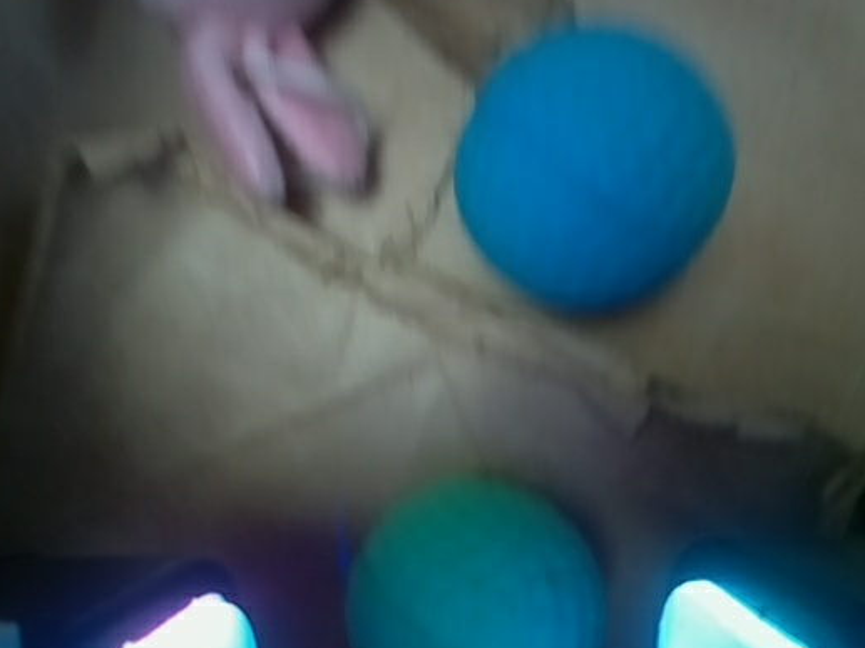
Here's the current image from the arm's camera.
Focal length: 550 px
**For a two-finger grasp, how wide is the blue ball near (596,161)? I need it in cm. Write numbers in words.**
Four centimetres.

**Say the depth of the blue ball near (596,161). I need it in cm. Write numbers in words.**
Seven centimetres.

